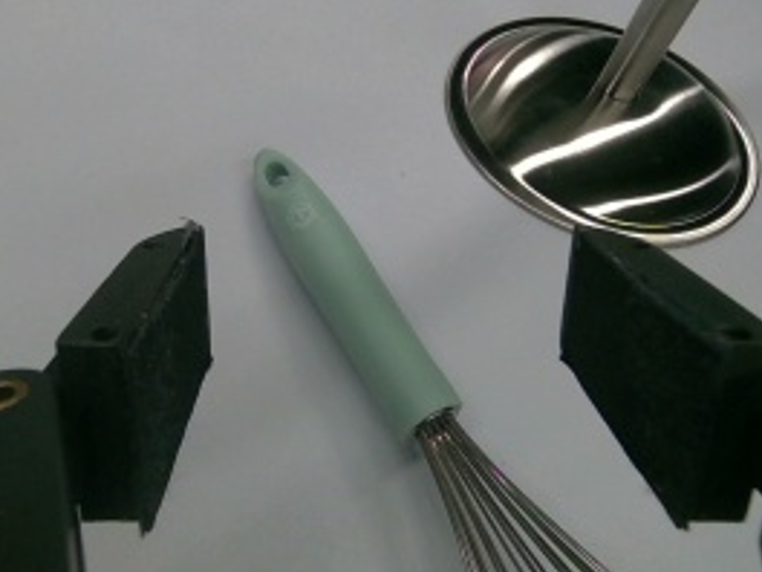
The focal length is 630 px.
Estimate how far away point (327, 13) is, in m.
0.33
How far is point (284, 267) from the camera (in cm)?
23.7
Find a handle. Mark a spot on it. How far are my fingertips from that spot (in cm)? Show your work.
Where the fingertips would meet: pixel (374, 276), depth: about 11.4 cm
Handle: pixel (408, 385), depth: about 18.6 cm
Forward = object depth - fingertip depth = 18.6 - 11.4 = 7.2 cm
Right of the fingertips: about 1.6 cm
Down from the fingertips: about 3.7 cm
Distance = sqrt(forward^2 + right^2 + down^2) = sqrt(7.2^2 + 1.6^2 + 3.7^2) = 8.3 cm
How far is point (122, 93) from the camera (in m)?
0.28
